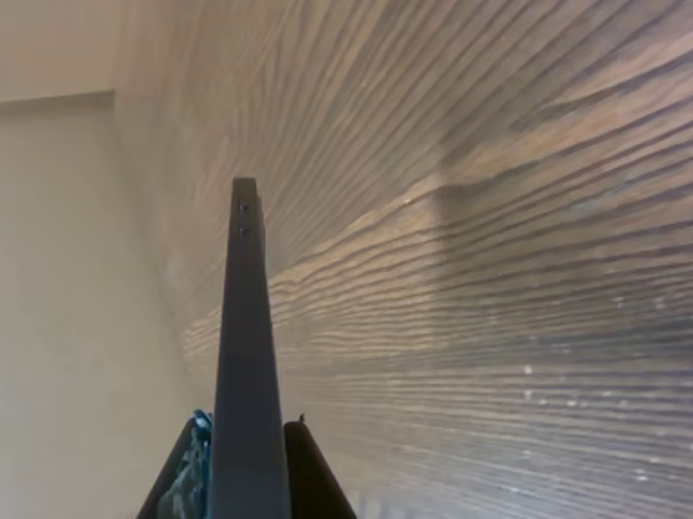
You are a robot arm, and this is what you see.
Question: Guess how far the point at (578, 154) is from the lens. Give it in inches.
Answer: It's 7.5 inches away.

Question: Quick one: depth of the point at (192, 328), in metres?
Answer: It's 0.765 metres away.

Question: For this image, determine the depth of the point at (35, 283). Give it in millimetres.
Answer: Around 795 millimetres.

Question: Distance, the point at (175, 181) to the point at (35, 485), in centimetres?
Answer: It comes to 47.0 centimetres.

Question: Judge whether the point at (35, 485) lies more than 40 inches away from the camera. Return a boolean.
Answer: False

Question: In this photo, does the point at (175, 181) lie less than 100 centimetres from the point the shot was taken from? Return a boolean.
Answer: True

